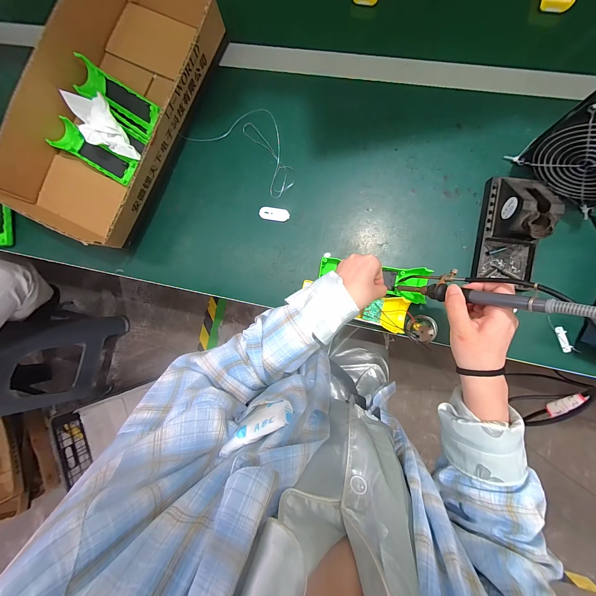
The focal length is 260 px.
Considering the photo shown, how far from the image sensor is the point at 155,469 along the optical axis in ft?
0.605

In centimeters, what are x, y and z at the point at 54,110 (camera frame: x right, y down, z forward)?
(-41.2, -31.9, 43.4)

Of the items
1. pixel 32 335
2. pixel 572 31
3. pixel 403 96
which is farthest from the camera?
pixel 32 335

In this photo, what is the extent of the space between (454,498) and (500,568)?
0.073m

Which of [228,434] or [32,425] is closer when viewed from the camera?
[228,434]

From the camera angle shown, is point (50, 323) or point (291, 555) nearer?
point (291, 555)

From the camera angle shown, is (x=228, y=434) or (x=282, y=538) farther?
(x=228, y=434)

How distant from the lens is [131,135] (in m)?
0.439

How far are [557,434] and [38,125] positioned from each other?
1.784 m

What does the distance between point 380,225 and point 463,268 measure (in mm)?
140

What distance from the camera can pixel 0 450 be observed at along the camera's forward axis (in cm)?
106.2

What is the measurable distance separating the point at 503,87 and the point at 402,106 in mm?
150

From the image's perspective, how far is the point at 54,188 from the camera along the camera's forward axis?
0.471 m

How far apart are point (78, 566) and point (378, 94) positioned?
595mm

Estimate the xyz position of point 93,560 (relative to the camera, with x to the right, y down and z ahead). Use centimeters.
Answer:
(-11.6, 14.8, 14.5)

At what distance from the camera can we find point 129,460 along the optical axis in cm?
18.4

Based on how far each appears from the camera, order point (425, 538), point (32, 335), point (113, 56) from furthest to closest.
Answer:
point (32, 335) > point (113, 56) > point (425, 538)

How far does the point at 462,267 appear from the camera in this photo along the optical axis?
15.28 inches

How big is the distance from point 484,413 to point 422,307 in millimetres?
164

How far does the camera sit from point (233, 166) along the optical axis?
436 millimetres

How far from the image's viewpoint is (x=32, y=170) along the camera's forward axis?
44.3cm

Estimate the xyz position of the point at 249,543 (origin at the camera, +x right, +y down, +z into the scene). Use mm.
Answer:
(-27, 139, 145)

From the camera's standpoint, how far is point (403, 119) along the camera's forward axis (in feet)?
1.329
